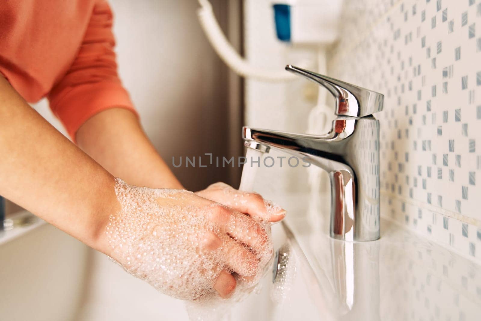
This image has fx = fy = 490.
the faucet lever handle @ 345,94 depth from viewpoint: 16 in.
